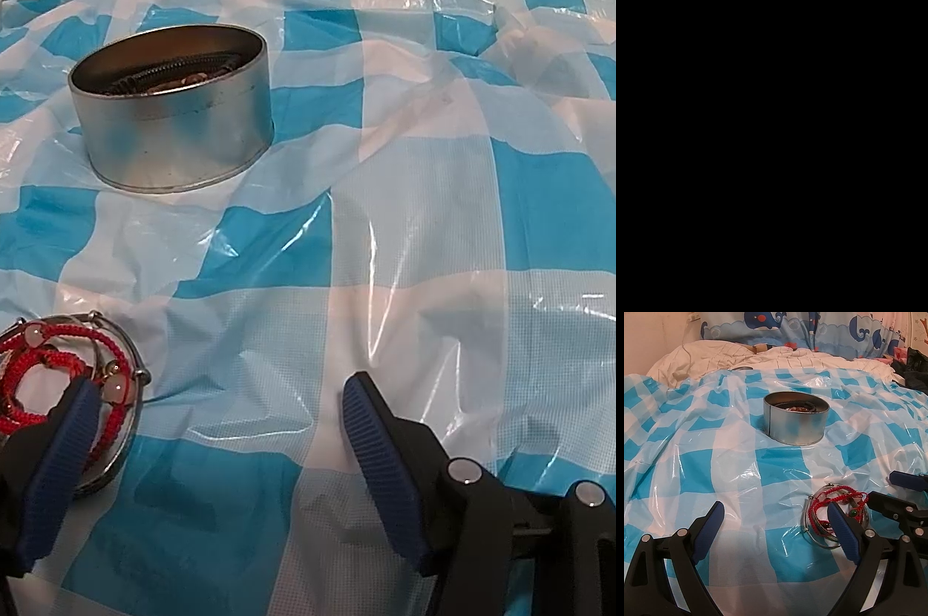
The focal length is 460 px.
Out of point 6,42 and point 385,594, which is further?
point 6,42

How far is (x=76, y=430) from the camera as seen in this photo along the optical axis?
0.094 meters

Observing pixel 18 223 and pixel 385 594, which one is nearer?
pixel 385 594

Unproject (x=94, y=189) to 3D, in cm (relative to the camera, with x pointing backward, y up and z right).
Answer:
(-18.2, 5.2, -9.4)

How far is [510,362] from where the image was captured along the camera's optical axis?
0.114 meters

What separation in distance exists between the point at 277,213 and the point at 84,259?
0.259ft

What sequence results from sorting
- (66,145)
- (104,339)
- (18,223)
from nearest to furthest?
(104,339), (18,223), (66,145)

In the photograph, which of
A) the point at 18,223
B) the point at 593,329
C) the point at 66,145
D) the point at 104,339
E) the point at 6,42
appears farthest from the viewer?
the point at 6,42

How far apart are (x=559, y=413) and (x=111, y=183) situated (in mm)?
203

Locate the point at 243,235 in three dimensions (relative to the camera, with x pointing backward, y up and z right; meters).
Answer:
(-0.170, 0.027, -0.024)

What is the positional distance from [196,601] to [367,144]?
0.175 meters

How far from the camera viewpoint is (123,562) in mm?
100

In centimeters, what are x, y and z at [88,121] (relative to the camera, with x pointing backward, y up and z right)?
(-17.6, 8.4, -9.7)

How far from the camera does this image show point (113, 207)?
17.5 cm

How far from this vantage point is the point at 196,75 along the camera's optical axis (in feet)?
0.722

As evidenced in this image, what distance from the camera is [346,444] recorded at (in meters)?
0.121

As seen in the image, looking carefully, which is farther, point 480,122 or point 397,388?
point 480,122

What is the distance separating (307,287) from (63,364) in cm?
8.7

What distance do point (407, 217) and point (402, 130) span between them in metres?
0.044

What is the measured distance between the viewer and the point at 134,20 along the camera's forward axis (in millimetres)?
291

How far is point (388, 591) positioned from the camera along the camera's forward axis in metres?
0.089

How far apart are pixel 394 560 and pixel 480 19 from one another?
335 mm

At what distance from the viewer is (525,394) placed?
110 mm
